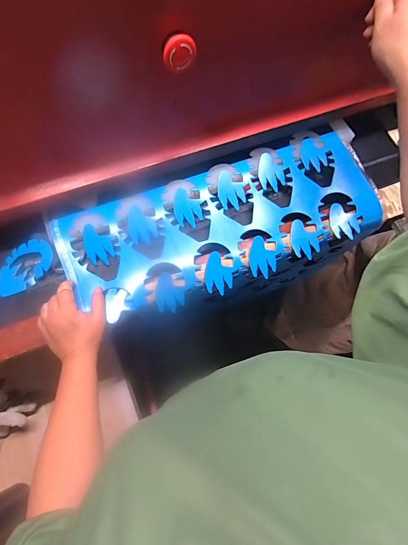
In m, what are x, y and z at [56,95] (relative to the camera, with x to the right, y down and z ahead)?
(-0.302, -0.361, 0.618)

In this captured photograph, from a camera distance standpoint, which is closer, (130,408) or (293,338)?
(130,408)

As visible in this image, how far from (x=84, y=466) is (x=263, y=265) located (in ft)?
1.289

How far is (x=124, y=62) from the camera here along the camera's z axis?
632mm

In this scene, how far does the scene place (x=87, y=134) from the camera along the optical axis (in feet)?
2.198

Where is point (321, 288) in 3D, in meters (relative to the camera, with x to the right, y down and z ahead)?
(0.481, 0.068, 1.255)

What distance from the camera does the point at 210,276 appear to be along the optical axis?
504mm

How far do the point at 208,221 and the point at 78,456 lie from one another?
39.9 cm

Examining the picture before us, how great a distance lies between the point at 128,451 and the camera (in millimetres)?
258

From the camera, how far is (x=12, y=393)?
0.665 metres

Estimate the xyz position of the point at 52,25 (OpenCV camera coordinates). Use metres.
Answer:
(-0.280, -0.452, 0.562)

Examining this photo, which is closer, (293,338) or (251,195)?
(251,195)

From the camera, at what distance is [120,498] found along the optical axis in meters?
0.225

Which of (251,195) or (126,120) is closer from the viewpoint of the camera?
(251,195)

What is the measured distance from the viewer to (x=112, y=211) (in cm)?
51.7

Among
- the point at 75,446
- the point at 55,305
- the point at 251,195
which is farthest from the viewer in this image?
the point at 251,195

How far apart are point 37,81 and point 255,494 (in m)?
0.748

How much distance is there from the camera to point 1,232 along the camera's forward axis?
1.945 ft

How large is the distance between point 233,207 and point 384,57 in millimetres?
276

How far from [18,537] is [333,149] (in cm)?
72.3

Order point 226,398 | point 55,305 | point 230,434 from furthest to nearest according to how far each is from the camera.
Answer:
1. point 55,305
2. point 226,398
3. point 230,434

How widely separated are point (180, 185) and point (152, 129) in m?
0.245

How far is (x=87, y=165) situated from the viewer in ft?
2.283
